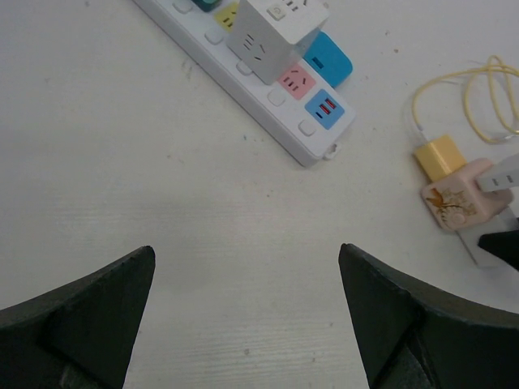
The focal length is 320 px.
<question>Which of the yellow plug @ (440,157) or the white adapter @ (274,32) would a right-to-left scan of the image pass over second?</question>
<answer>the white adapter</answer>
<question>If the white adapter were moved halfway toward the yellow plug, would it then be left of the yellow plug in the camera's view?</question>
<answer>yes</answer>
